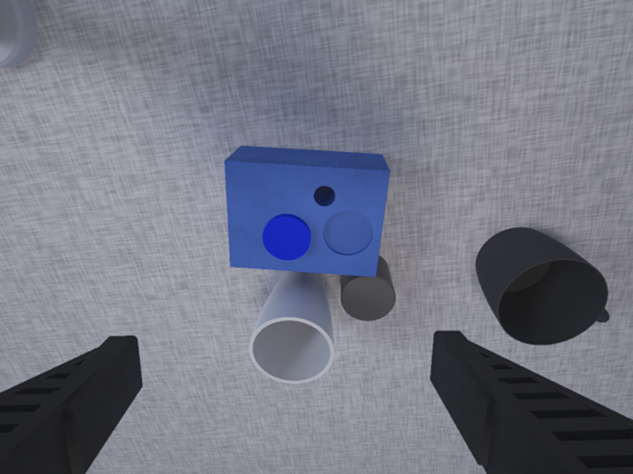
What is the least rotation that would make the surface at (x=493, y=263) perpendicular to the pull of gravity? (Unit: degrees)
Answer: 86 degrees.
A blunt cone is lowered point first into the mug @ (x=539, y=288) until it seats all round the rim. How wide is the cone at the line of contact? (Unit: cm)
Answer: 9.3 centimetres.
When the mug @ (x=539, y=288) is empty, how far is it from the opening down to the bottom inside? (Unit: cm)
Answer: 8.1 centimetres.
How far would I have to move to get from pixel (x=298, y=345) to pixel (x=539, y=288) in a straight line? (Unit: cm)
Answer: 27.4 centimetres.
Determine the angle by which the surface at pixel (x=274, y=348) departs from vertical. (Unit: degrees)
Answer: 5 degrees.
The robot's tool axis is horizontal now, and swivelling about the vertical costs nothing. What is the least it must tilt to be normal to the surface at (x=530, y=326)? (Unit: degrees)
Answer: 2 degrees.
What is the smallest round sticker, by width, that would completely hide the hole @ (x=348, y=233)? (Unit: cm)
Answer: 4.5 centimetres.
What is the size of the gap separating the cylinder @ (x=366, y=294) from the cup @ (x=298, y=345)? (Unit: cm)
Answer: 1.2 centimetres.
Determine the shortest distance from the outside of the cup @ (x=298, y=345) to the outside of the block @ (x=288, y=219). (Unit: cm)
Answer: 1.6 centimetres.
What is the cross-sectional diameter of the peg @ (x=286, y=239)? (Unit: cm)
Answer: 4.4 centimetres.
